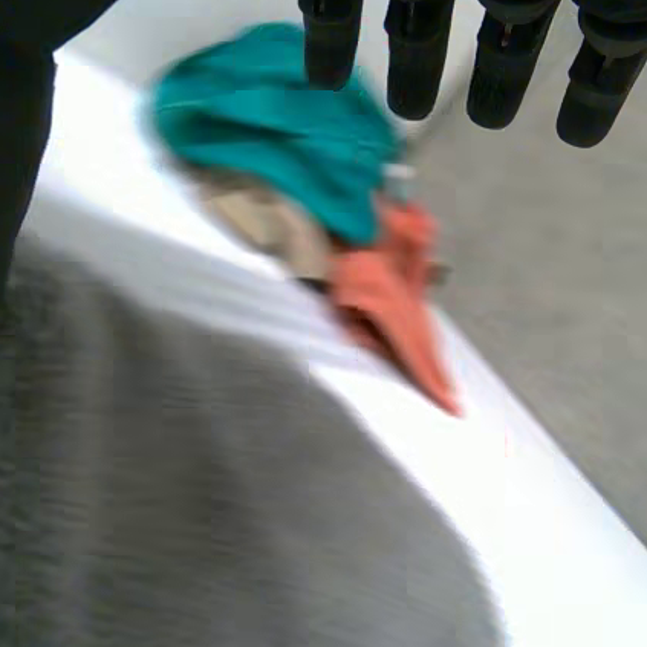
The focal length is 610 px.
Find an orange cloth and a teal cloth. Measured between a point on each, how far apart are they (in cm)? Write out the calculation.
Orange cloth: pixel (378, 282), depth ≈ 48.5 cm
Teal cloth: pixel (236, 106), depth ≈ 50.3 cm
Offset across the image ≈ 18.9 cm
Depth offset = 50.3 - 48.5 = 1.8 cm
Distance = √(offset across the image² + depth offset²) = √(18.9² + 1.8²) = 19.0 cm
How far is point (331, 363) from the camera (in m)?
0.419
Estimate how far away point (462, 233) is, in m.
0.811
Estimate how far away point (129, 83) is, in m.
0.617
